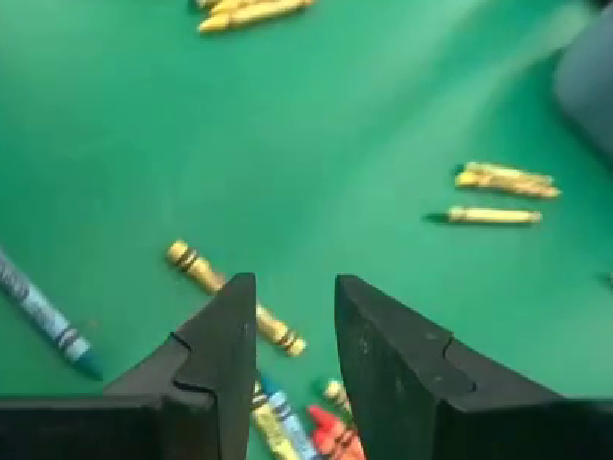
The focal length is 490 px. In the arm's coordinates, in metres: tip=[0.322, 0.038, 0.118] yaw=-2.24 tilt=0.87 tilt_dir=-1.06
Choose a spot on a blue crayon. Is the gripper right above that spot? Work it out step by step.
Blue crayon: at (14, 289)
Spot straight below the gripper: (162, 364)
Error right in the image ≈ -0.064 m
Error up in the image ≈ 0.026 m
Image right, in the arm's axes = (cos(yaw), sin(yaw)) = (cos(-2.24), sin(-2.24)) = (-0.620, -0.784)
Image up, in the arm's axes = (-sin(yaw), cos(yaw)) = (0.784, -0.620)
Move = error right * image right + error up * image up = -0.064 * (-0.620, -0.784) + 0.026 * (0.784, -0.620) = (0.060, 0.034) m
New position = tip + move = (0.322, 0.038) + (0.060, 0.034) = (0.382, 0.072) m
Distance to move = sqrt(0.060^2 + 0.034^2) = 0.069 m
Lined up (within 0.02 m)? 0.069 >= 0.02, so no
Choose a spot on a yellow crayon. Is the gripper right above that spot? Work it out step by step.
Yellow crayon: at (199, 267)
Spot straight below the gripper: (162, 364)
Error right in the image ≈ 0.012 m
Error up in the image ≈ 0.043 m
Image right, in the arm's axes = (cos(yaw), sin(yaw)) = (cos(-2.24), sin(-2.24)) = (-0.620, -0.784)
Image up, in the arm's axes = (-sin(yaw), cos(yaw)) = (0.784, -0.620)
Move = error right * image right + error up * image up = 0.012 * (-0.620, -0.784) + 0.043 * (0.784, -0.620) = (0.026, -0.036) m
New position = tip + move = (0.322, 0.038) + (0.026, -0.036) = (0.348, 0.002) m
Distance to move = sqrt(0.026^2 + (-0.036)^2) = 0.044 m
Lined up (within 0.02 m)? 0.044 >= 0.02, so no
